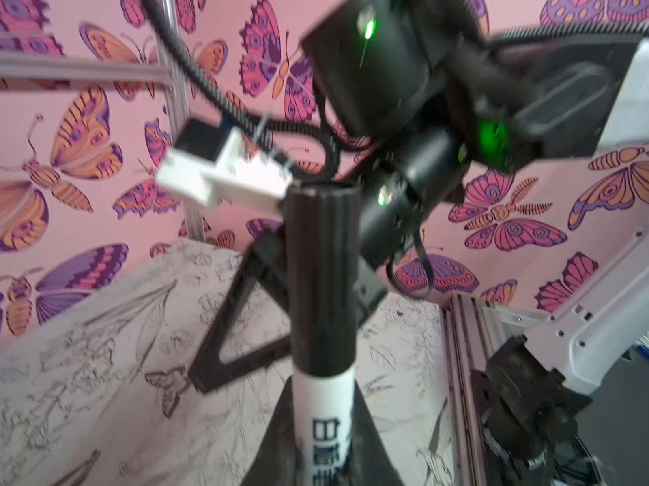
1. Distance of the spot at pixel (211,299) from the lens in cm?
Roughly 58.5 centimeters from the viewpoint.
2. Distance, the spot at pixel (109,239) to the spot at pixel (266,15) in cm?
I'd say 55.2 centimeters.
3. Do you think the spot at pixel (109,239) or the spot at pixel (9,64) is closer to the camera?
Closer: the spot at pixel (9,64)
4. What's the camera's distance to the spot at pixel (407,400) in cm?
Somewhere near 43.0 centimeters.
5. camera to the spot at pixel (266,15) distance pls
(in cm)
That's 53.9 centimeters.
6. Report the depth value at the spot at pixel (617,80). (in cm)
I'd say 14.2 centimeters.
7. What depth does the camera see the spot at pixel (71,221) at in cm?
I'd say 51.7 centimeters.
